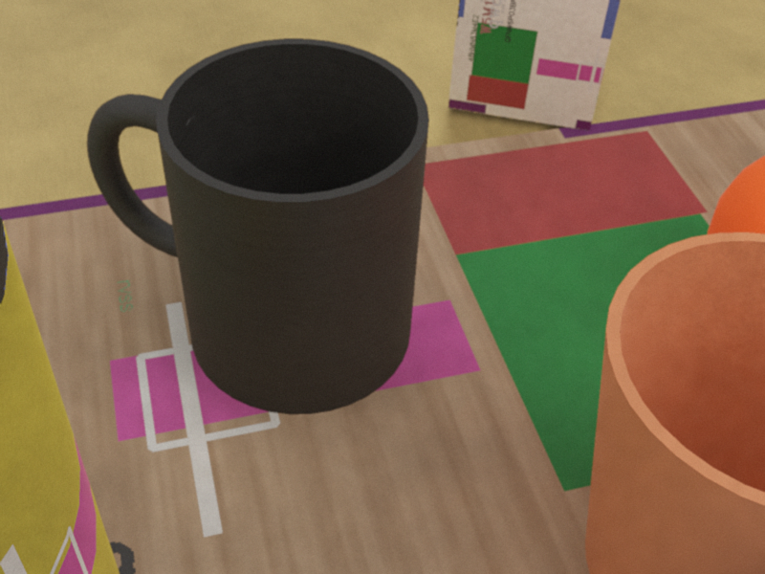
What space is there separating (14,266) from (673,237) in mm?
284

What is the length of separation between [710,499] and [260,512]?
13.6cm

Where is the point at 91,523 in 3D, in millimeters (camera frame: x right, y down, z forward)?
(-54, 44, 179)

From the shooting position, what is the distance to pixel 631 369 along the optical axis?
25.1 centimetres

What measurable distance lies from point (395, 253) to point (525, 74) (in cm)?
15.9

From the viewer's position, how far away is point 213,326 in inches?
11.46

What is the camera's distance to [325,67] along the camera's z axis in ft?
0.98

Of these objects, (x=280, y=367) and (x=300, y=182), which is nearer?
(x=280, y=367)

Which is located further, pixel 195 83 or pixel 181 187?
pixel 195 83

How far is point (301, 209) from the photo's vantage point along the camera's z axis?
24.6cm

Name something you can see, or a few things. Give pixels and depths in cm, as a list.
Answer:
- mug (274, 260): 25.9 cm

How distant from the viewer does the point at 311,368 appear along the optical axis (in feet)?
0.96

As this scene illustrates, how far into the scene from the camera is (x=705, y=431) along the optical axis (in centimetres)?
28.0

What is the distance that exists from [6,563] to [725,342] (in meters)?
0.19

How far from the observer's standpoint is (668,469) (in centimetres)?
20.0

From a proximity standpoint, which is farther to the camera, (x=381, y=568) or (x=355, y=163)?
(x=355, y=163)

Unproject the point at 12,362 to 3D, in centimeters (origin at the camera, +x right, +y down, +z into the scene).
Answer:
(-5.1, 1.0, 13.4)

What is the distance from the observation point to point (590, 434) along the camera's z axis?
0.31 metres
